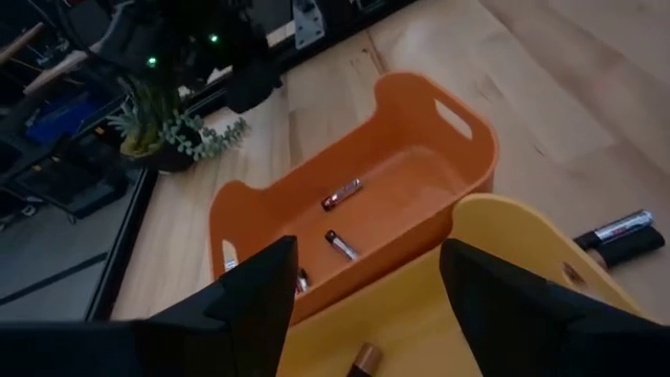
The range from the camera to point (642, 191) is 0.215 meters.
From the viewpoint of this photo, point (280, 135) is 0.445 meters away.
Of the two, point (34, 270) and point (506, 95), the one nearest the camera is point (506, 95).
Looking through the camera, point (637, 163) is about 0.226 meters away.
